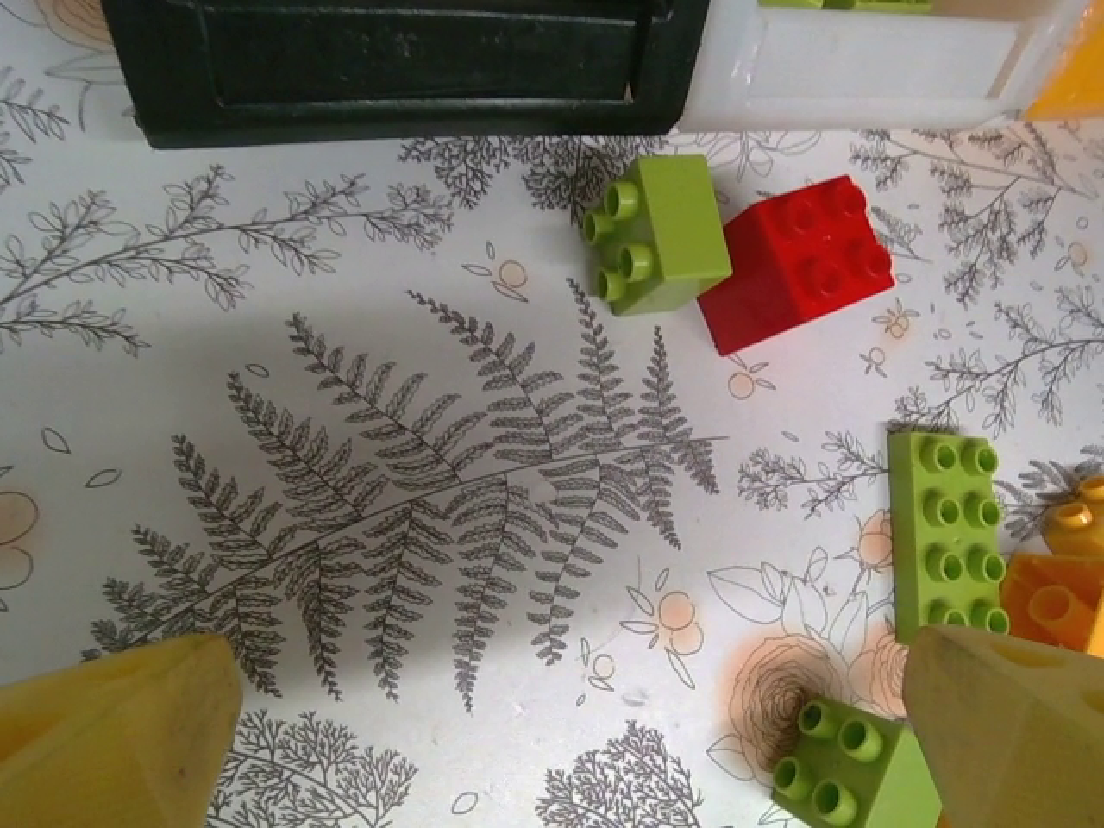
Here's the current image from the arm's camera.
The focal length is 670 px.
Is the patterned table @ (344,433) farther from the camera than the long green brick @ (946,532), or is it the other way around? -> The long green brick
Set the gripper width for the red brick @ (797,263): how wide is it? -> 3.1 cm
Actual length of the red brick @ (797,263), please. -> 4.7 cm
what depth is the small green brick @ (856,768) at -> 16.2 cm
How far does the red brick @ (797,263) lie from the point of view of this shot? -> 16.1 cm
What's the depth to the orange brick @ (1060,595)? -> 19.8 cm
